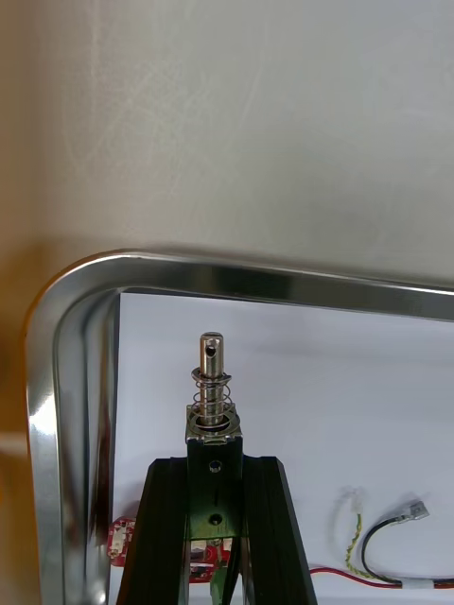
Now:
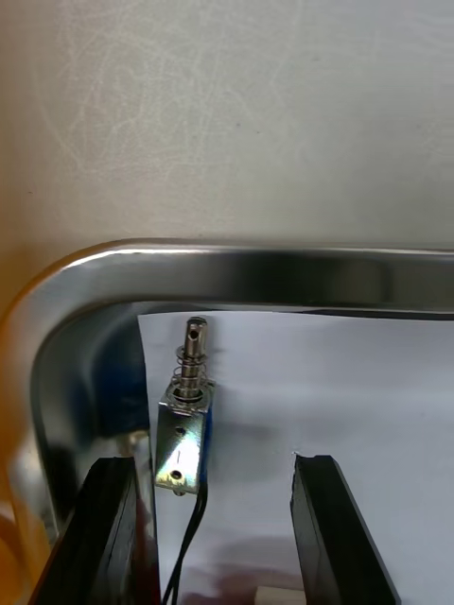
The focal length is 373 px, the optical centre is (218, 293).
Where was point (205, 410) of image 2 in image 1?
moved
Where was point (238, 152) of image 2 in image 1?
[204, 193]
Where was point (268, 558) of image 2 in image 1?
hidden
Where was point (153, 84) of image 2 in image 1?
[150, 139]
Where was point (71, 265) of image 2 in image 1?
[89, 263]
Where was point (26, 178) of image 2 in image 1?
[47, 189]
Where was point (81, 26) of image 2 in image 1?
[104, 92]
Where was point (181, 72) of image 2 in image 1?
[170, 134]
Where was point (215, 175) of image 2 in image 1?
[186, 206]
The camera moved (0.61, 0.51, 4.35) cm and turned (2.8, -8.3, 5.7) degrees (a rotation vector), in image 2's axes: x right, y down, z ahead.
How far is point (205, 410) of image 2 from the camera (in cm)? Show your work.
Match in image 1: it moved, so can't triangulate
Depth by eye ≈ 10.1 cm
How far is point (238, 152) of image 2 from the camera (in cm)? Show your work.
Match in image 1: (204, 193)
Lens distortion: small
Corrected for the turn = (204, 193) rotated by (-2.8, 8.3, -5.7) degrees = (249, 211)
Parallax in y = 211 - 152 = 59 px
Pixels from centre = 211 - 293 = -82 px
Depth = (focal length * move down - pixels from centre * move ahead) / parallax = (373 * 0.51 - (-82) * 4.35) / 59 = (190.23 - (-356.7)) / 59 = 546.93 / 59 = 9.3 cm
